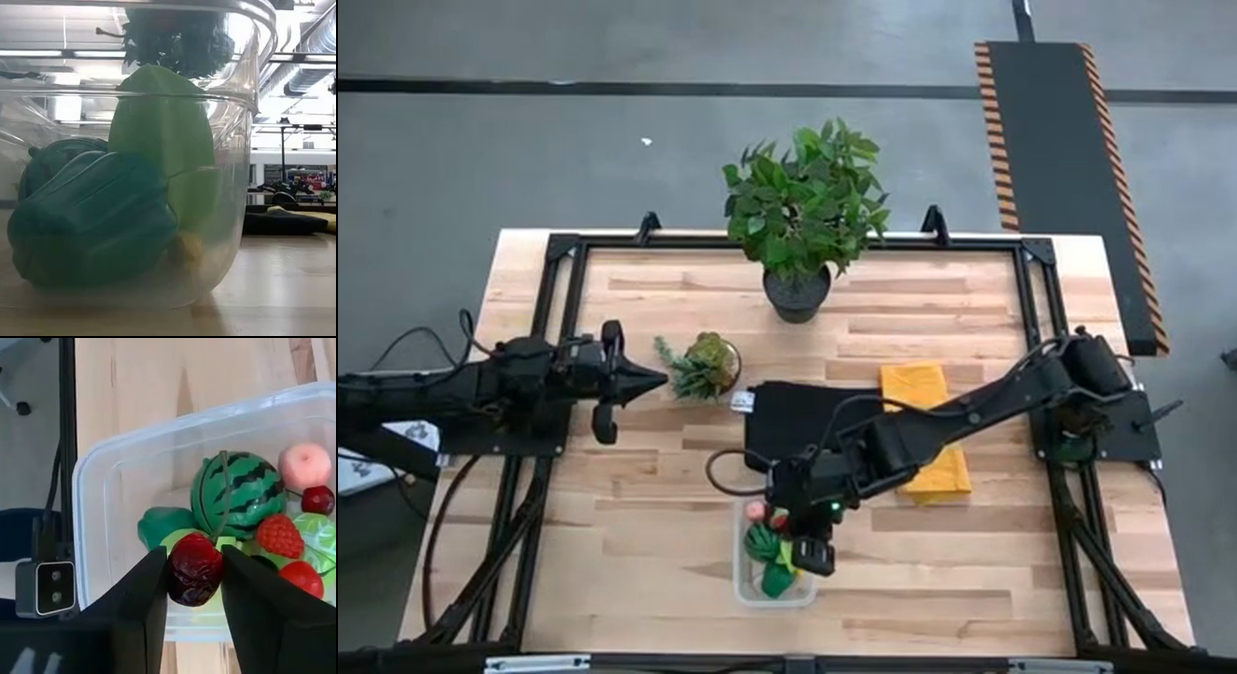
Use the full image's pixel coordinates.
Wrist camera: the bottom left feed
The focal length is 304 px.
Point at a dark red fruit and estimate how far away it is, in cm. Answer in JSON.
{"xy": [195, 568], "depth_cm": 9.6}
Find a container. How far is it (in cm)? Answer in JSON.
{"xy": [108, 469], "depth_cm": 20.8}
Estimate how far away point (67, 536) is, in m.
0.296
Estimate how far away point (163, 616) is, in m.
0.088
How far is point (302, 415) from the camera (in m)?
0.159
